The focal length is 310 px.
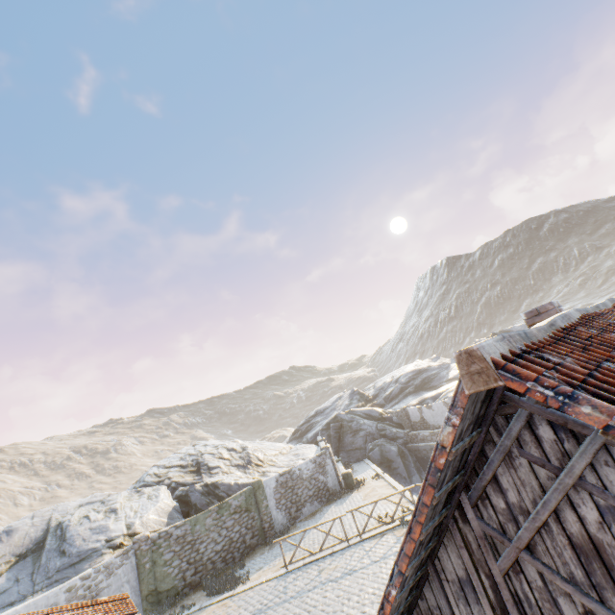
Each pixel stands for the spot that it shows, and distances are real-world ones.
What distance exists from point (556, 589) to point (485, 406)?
1557 millimetres

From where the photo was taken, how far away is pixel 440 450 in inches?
102

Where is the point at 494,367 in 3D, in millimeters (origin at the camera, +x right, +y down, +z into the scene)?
(1355, 435, 2229)

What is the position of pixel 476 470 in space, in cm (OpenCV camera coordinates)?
(166, 161, 304)

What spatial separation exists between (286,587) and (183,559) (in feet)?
20.9

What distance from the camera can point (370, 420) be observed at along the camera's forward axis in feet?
106

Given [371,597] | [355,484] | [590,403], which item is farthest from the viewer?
[355,484]

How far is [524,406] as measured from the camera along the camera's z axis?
2.65 m

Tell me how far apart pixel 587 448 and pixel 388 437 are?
30.4 meters

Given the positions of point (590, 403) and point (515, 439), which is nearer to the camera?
point (590, 403)

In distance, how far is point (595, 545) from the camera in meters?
2.38

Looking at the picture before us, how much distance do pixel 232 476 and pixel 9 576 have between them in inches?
457

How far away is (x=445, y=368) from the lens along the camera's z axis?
41312 mm

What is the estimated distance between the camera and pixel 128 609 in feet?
24.0

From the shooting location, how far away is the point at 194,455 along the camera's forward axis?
91.8 feet

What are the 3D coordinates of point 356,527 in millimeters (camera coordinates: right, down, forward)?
(2257, 10014, 14023)

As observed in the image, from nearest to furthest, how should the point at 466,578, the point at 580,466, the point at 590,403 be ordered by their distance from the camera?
the point at 590,403 → the point at 580,466 → the point at 466,578

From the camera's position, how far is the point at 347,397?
4022 cm

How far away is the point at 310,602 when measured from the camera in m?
10.8

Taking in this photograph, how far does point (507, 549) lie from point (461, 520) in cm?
43

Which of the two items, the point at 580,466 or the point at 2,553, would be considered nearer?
the point at 580,466

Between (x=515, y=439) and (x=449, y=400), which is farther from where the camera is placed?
(x=449, y=400)

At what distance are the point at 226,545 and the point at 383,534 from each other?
875 cm
